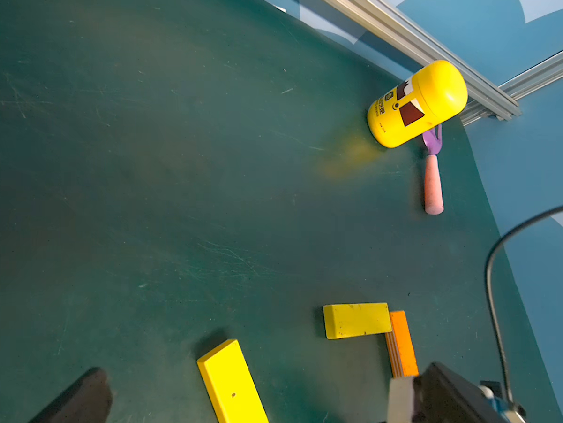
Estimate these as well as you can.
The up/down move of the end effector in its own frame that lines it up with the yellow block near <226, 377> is 12.4 cm down.
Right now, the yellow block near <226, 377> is 14.9 cm from the gripper tips.
